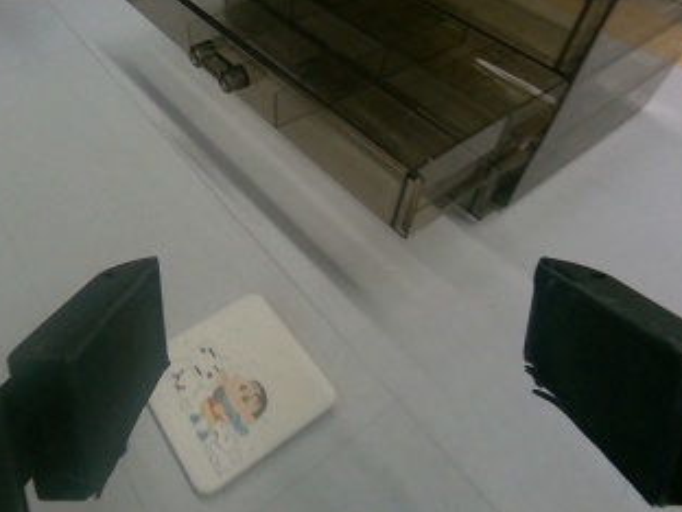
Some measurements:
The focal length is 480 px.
Which of point <383, 281> and point <580, 143> is at the greater distance from the camera? Tell me briefly.
Answer: point <580, 143>
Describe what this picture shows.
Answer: Between two dark gripper fingers, a pale square with rounded corners and a cartoon drawing lies on a white surface, near a see-through brown drawer unit with an open drawer.
How much more distant than point <84, 489> is point <226, 351> in mm? Tell me briefly.
Answer: My estimate is 113 mm.
Let me know the depth of point <160, 71>. [mm] Tell me briefly.
Answer: Point <160, 71> sits about 288 mm away.
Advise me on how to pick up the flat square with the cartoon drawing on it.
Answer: Grip it by two opposite edges, since it lies flat on the surface and its top offers nothing to hold.
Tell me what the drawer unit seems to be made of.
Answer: It seems to be made of see-through, smoky brown plastic.
